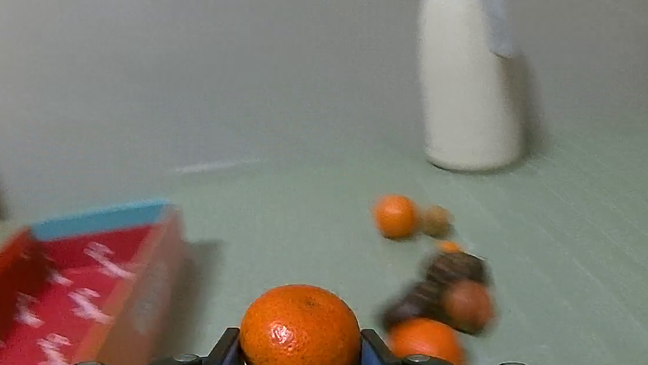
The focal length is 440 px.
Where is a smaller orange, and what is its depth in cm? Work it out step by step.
Pixel: (394, 213)
Edge pixels: (374, 217), (418, 217)
Span in the image = 418 - 374 = 44 px
Real span ~ 3.9 cm
Depth = focal length * real span / span in the image = 440 * 3.9 / 44 = 39.0 cm
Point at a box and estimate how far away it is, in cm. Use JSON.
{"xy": [69, 290], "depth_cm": 37.1}
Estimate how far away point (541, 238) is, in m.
0.343
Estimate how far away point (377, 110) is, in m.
0.610
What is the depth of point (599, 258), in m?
0.297
